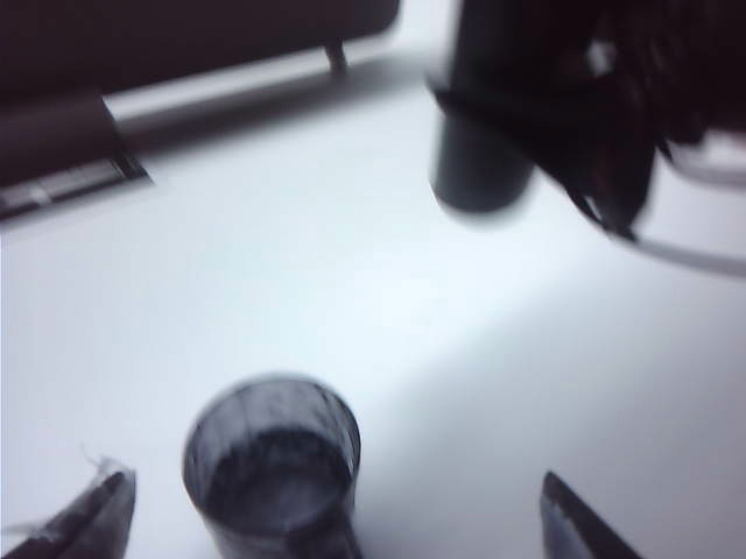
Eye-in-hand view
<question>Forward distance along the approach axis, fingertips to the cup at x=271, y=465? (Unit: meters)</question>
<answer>0.148 m</answer>
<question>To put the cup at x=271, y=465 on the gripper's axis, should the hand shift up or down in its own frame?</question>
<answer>Down</answer>
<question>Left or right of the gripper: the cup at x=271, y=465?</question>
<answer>Left</answer>
